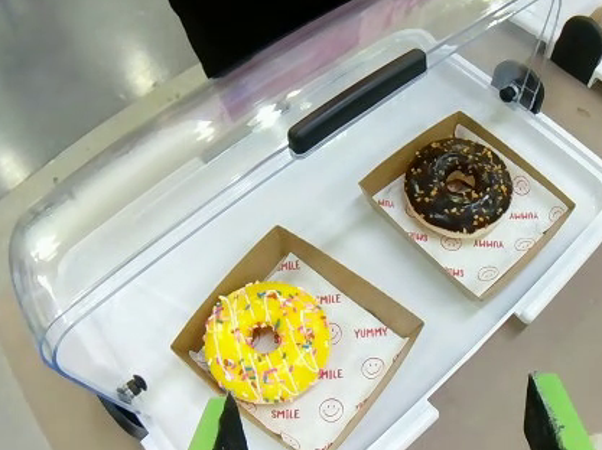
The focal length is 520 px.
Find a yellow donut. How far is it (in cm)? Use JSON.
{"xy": [262, 380], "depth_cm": 35.1}
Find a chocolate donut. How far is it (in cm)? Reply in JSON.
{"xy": [458, 179], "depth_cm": 44.0}
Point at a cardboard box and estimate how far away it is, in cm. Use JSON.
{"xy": [280, 243], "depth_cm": 41.3}
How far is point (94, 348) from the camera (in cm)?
37.2
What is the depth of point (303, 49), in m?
0.31
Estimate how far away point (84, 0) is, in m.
2.06
